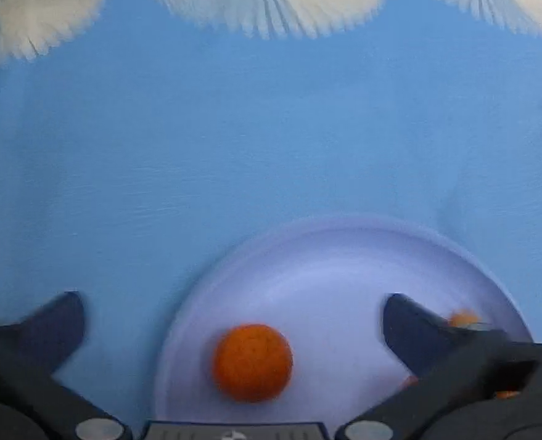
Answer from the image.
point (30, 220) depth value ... 26 cm
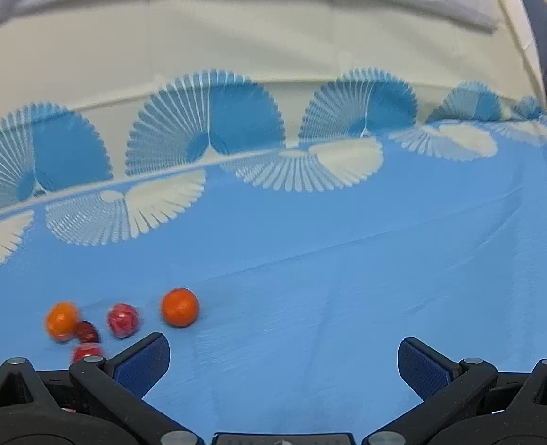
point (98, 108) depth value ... 50 cm
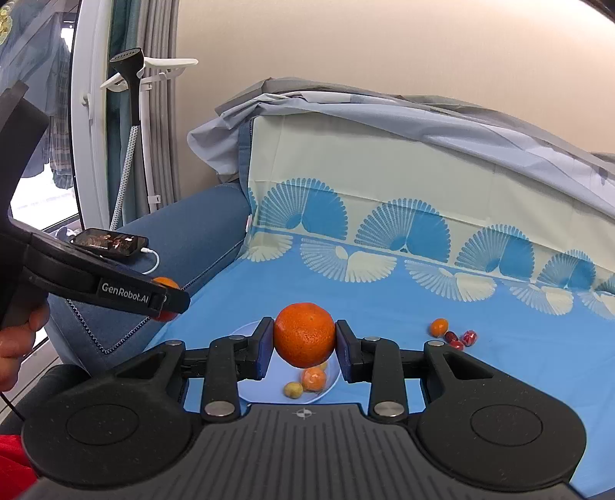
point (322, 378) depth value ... 40 cm
